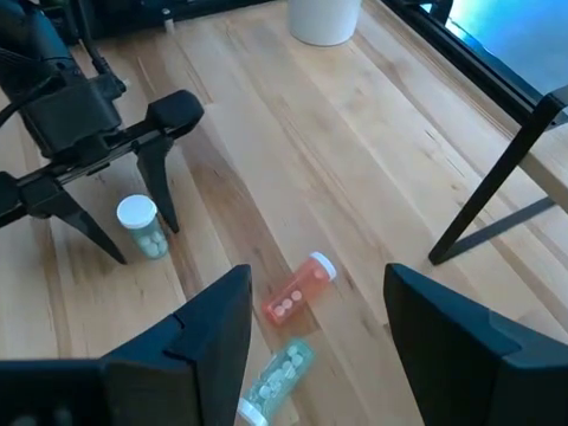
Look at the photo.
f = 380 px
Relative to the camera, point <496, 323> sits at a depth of 68 millimetres.
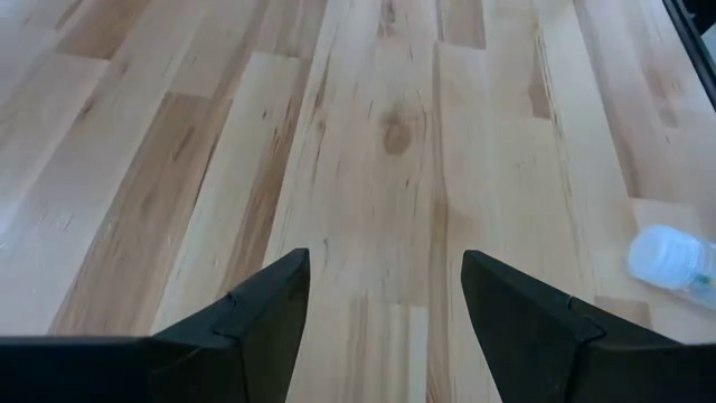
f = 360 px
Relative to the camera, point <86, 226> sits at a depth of 187 millimetres.
